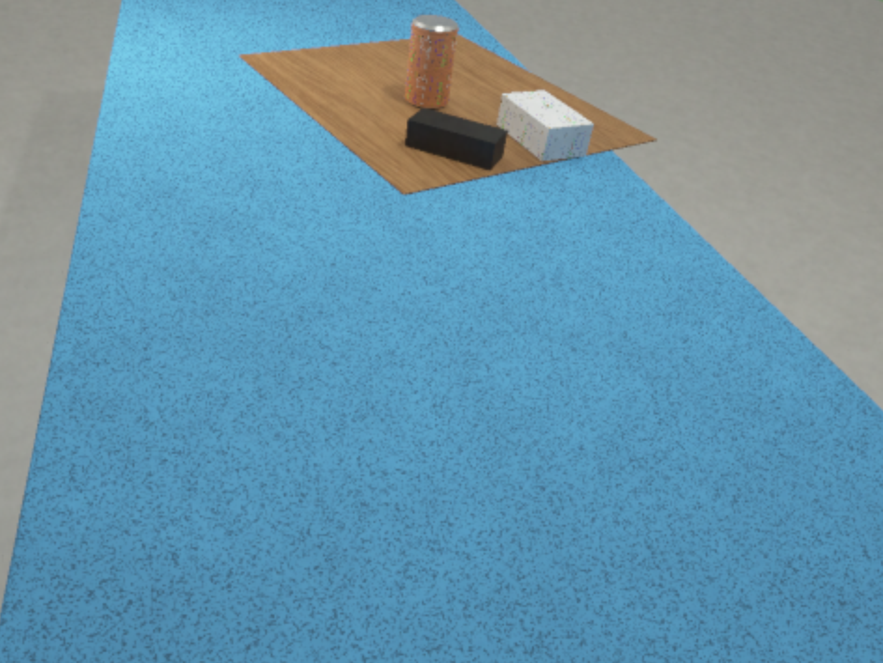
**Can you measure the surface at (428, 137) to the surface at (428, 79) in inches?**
5.8

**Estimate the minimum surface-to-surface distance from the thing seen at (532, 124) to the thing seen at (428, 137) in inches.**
1.8

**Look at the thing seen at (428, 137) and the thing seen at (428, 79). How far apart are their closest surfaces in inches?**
3.4

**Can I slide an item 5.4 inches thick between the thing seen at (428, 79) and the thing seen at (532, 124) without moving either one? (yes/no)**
no

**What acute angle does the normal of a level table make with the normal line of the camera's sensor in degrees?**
52

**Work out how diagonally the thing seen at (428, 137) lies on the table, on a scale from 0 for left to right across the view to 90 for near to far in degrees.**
23

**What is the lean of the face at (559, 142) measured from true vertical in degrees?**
0

